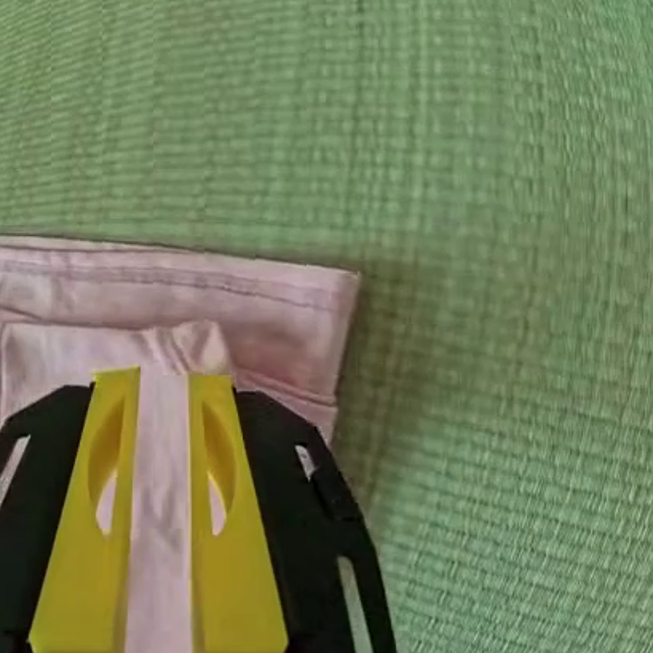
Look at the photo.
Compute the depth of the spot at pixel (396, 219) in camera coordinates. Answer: I'd estimate 8.1in.
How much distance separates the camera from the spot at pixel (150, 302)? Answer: 9.2in from the camera.
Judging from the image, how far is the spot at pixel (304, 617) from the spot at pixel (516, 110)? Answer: 8.4in or so.
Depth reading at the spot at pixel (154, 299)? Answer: Somewhere near 9.2in.
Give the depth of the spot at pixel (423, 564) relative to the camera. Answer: Approximately 7.6in.
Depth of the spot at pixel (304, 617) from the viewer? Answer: Estimated at 2.4in.
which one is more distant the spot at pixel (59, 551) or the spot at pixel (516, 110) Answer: I think the spot at pixel (516, 110).
